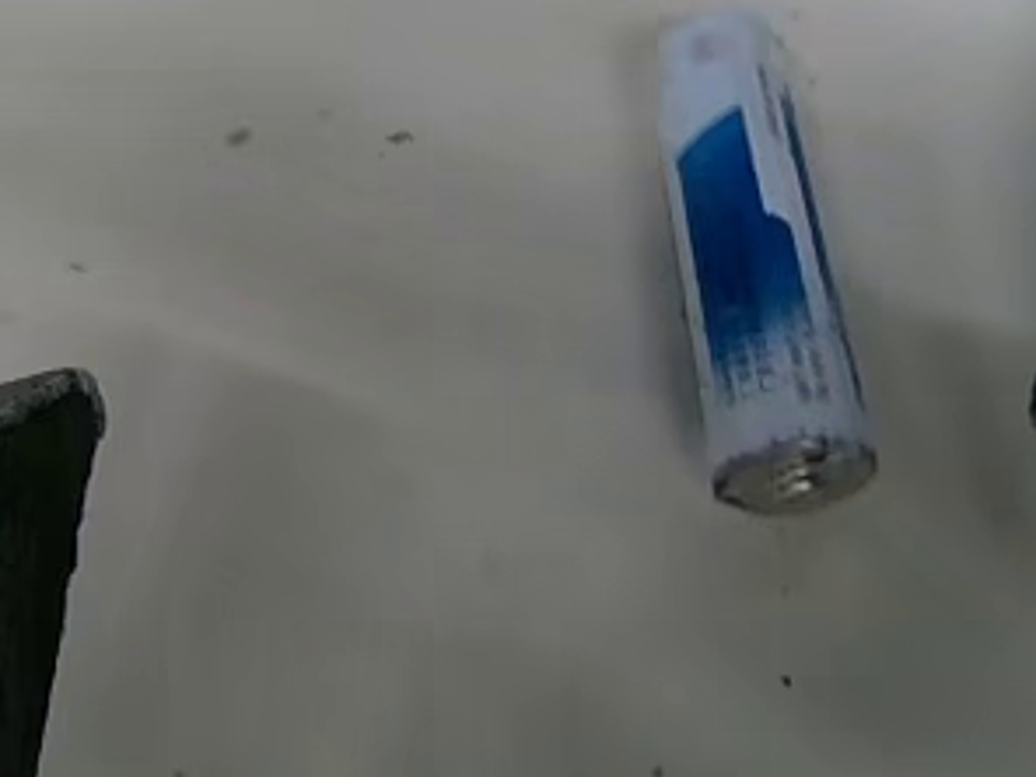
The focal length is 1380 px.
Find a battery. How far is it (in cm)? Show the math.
Location: (778, 383)
Endpoints: (685, 275), (822, 248)
Size in pixels = √((822 - 685)² + (275 - 248)²) = 140 px
True size ≈ 1.2 cm
Depth = focal length · true size / size in pixels = 1380 · 1.2 / 140 = 11.8 cm
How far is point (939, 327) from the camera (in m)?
0.123
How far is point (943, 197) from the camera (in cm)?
13.1
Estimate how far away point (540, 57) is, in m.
0.144
